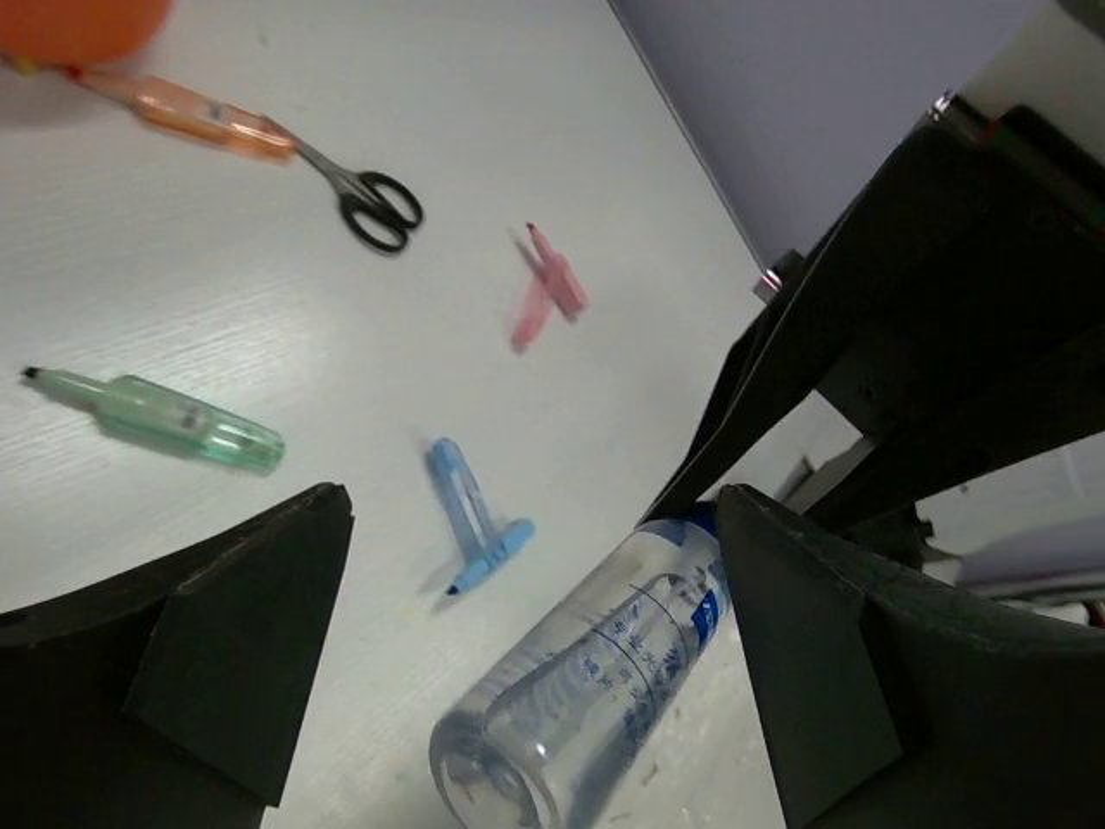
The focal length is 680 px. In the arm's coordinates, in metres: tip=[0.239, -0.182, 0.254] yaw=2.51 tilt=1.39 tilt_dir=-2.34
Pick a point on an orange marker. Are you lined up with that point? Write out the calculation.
Orange marker: at (159, 102)
Where the gripper would land if it went straight down: (238, 634)
Offset right in the image ≈ -0.100 m
Offset up in the image ≈ 0.271 m
Image right, in the arm's axes = (cos(yaw), sin(yaw)) = (cos(2.51), sin(2.51)) = (-0.807, 0.590)
Image up, in the arm's axes = (-sin(yaw), cos(yaw)) = (-0.590, -0.807)
Move = offset right × image right + offset up × image up = -0.100 × (-0.807, 0.590) + 0.271 × (-0.590, -0.807) = (-0.079, -0.278) m
New position = tip + move = (0.239, -0.182) + (-0.079, -0.278) = (0.160, -0.460) m
Length of the move = √((-0.079)² + (-0.278)²) = 0.289 m
Lined up (within 0.02 m)? 0.289 ≥ 0.02, so no
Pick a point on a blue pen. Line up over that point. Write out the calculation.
Blue pen: at (489, 548)
Where the gripper would land if it went straight down: (238, 634)
Offset right in the image ≈ 0.135 m
Offset up in the image ≈ 0.063 m
Image right, in the arm's axes = (cos(yaw), sin(yaw)) = (cos(2.51), sin(2.51)) = (-0.807, 0.590)
Image up, in the arm's axes = (-sin(yaw), cos(yaw)) = (-0.590, -0.807)
Move = offset right × image right + offset up × image up = 0.135 × (-0.807, 0.590) + 0.063 × (-0.590, -0.807) = (-0.146, 0.029) m
New position = tip + move = (0.239, -0.182) + (-0.146, 0.029) = (0.093, -0.153) m
Length of the move = √((-0.146)² + 0.029²) = 0.149 m
Lined up to begin with (within 0.02 m)? 0.149 ≥ 0.02, so no
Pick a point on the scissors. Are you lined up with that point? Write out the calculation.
Scissors: at (366, 190)
Where the gripper would land if it went straight down: (238, 634)
Offset right in the image ≈ 0.024 m
Offset up in the image ≈ 0.290 m
Image right, in the arm's axes = (cos(yaw), sin(yaw)) = (cos(2.51), sin(2.51)) = (-0.807, 0.590)
Image up, in the arm's axes = (-sin(yaw), cos(yaw)) = (-0.590, -0.807)
Move = offset right × image right + offset up × image up = 0.024 × (-0.807, 0.590) + 0.290 × (-0.590, -0.807) = (-0.190, -0.220) m
New position = tip + move = (0.239, -0.182) + (-0.190, -0.220) = (0.049, -0.402) m
Length of the move = √((-0.190)² + (-0.220)²) = 0.291 m
Lined up (within 0.02 m)? 0.291 ≥ 0.02, so no
